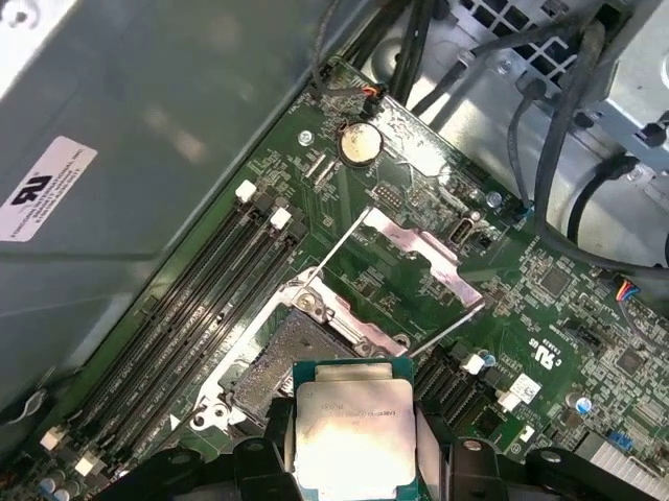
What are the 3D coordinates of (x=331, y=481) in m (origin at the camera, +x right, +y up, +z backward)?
(0.000, -0.083, -0.150)

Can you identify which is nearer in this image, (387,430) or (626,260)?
(387,430)

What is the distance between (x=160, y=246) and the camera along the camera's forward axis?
19.5cm

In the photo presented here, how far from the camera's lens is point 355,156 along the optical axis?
0.20 metres

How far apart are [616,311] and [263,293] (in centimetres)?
18.3

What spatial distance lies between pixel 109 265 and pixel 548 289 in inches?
8.10

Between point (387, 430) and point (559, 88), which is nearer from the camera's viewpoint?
point (387, 430)

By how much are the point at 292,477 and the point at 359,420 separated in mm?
61

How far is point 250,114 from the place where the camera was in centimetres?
18.0

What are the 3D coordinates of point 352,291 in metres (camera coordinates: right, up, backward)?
(0.011, -0.019, -0.211)

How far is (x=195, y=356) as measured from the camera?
20.4 cm

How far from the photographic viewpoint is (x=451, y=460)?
103 mm

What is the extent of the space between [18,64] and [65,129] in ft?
0.11

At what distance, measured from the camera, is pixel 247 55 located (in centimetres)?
14.1

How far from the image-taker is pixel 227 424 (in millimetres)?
205

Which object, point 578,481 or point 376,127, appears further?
point 376,127

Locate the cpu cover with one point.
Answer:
[423,252]

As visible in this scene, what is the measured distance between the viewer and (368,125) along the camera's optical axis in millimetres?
205
